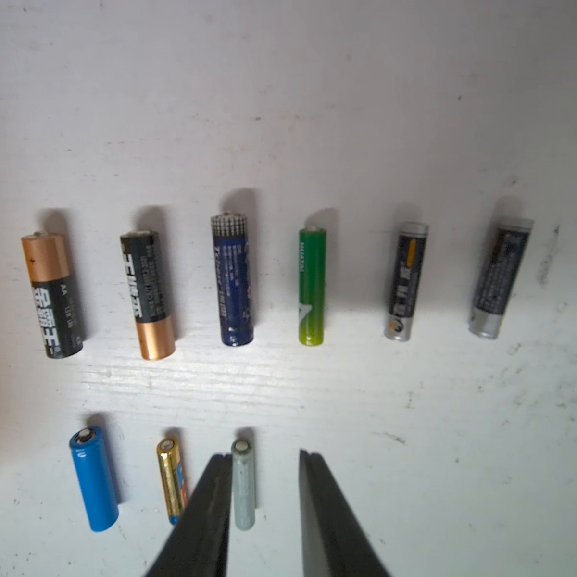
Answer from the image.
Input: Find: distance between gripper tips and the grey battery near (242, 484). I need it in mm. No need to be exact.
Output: 67 mm
